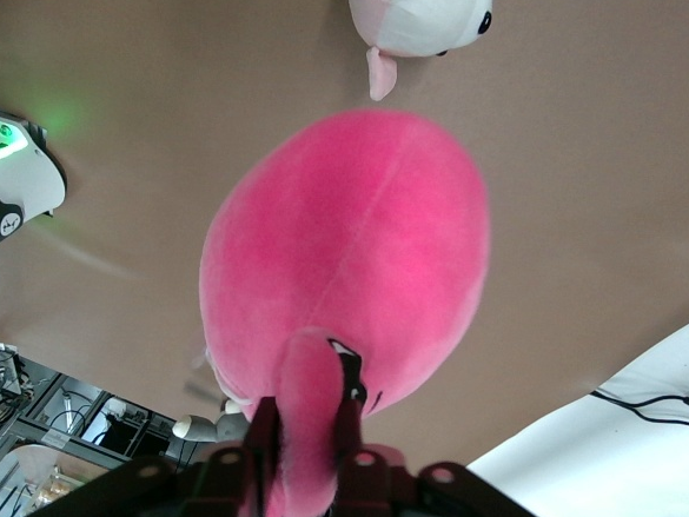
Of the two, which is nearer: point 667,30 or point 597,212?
point 667,30

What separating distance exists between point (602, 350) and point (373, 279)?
0.70 metres

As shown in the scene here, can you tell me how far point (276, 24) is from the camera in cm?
50.9

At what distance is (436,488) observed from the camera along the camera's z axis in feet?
0.34

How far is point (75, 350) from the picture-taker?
1.11 m

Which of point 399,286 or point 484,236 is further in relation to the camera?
point 484,236

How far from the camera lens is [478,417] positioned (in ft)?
3.05

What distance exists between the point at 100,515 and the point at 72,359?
1.26m

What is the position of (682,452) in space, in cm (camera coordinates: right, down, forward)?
(64.2, 36.9, 86.1)

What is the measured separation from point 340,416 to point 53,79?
68.3cm

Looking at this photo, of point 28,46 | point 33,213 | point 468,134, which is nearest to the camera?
point 468,134

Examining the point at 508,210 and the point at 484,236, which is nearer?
the point at 484,236

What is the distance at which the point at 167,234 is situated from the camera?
30.16 inches

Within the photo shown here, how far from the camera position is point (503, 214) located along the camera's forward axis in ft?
2.01

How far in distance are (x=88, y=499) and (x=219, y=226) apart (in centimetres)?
13.0

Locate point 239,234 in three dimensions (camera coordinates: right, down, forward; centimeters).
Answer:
(-4.5, -1.0, 19.5)

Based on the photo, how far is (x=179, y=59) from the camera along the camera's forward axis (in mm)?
560

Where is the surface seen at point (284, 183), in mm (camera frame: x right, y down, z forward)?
(-26, -33, 201)

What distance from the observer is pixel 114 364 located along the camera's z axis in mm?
1112

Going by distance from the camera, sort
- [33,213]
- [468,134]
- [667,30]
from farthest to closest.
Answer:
[33,213] > [468,134] > [667,30]

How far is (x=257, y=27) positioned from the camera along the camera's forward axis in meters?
0.52

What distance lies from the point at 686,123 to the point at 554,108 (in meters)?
0.13

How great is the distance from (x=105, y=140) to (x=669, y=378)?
0.96 m
